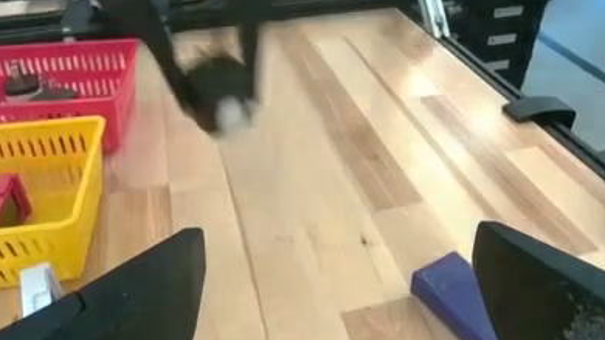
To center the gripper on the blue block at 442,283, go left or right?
right
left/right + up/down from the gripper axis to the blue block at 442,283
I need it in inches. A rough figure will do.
right by 3 in / down by 4 in
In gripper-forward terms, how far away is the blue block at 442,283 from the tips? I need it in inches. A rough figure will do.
6 in
